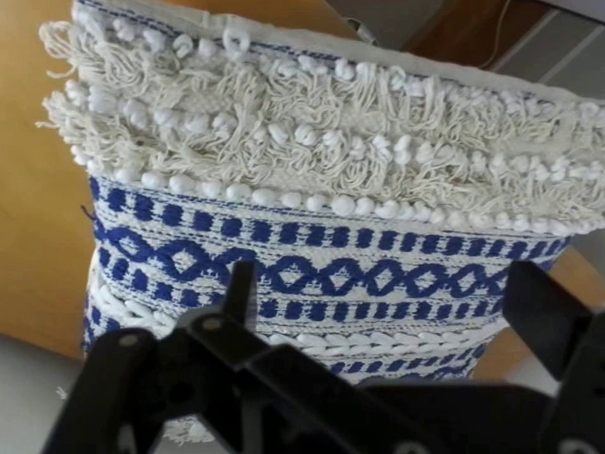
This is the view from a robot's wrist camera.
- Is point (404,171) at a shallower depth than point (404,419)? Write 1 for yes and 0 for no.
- 0
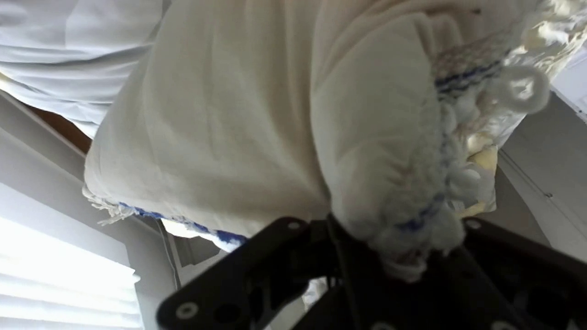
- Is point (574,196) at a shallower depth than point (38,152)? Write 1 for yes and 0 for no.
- 0
